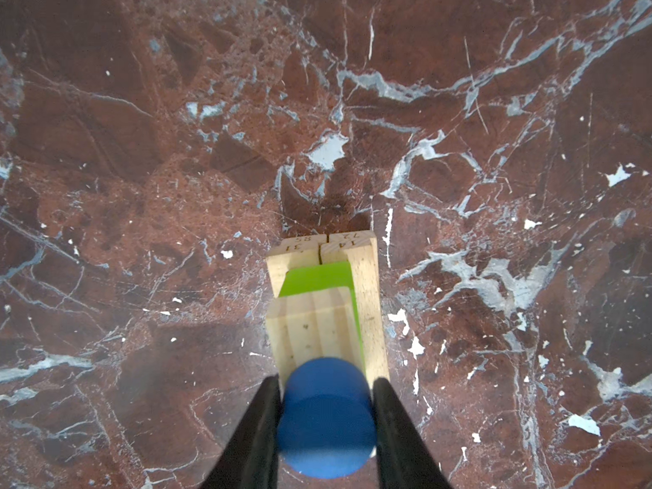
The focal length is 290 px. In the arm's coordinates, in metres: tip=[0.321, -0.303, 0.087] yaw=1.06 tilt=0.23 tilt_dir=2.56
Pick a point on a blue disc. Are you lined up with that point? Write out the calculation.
Blue disc: at (327, 415)
Spot straight below the gripper: (328, 398)
Offset right in the image ≈ 0.000 m
Offset up in the image ≈ 0.004 m
Image right, in the arm's axes = (cos(yaw), sin(yaw)) = (cos(1.06), sin(1.06)) = (0.489, 0.872)
Image up, in the arm's axes = (-sin(yaw), cos(yaw)) = (-0.872, 0.489)
Move = offset right · image right + offset up · image up = 0.000 · (0.489, 0.872) + 0.004 · (-0.872, 0.489) = (-0.003, 0.002) m
Goal = tip + move = (0.321, -0.303) + (-0.003, 0.002) = (0.318, -0.301) m
Distance to move = √((-0.003)² + 0.002²) = 0.004 m
Lined up (within 0.02 m)? 0.004 < 0.02, so yes
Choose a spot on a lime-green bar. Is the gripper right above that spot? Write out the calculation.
Lime-green bar: at (318, 277)
Spot straight below the gripper: (328, 398)
Offset right in the image ≈ -0.003 m
Offset up in the image ≈ 0.027 m
Image right, in the arm's axes = (cos(yaw), sin(yaw)) = (cos(1.06), sin(1.06)) = (0.489, 0.872)
Image up, in the arm's axes = (-sin(yaw), cos(yaw)) = (-0.872, 0.489)
Move = offset right · image right + offset up · image up = -0.003 · (0.489, 0.872) + 0.027 · (-0.872, 0.489) = (-0.025, 0.011) m
Goal = tip + move = (0.321, -0.303) + (-0.025, 0.011) = (0.296, -0.292) m
Distance to move = √((-0.025)² + 0.011²) = 0.027 m
Lined up (within 0.02 m)? 0.027 ≥ 0.02, so no
